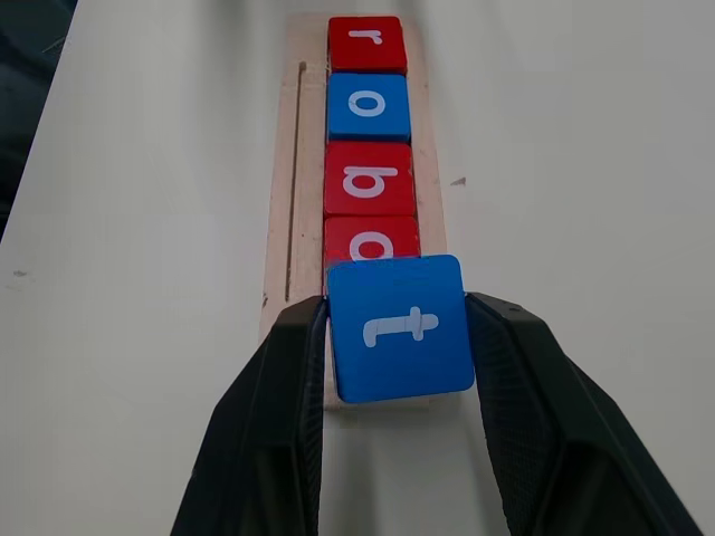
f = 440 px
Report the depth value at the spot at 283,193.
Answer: 16.1 centimeters
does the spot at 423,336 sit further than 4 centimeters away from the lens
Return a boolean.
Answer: True
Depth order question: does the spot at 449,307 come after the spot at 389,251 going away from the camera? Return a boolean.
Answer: False
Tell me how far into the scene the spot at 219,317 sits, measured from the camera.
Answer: 14.8 centimeters
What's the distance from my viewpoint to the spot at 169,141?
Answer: 17.2 centimeters
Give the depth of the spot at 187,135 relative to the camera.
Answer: 17.4 centimeters
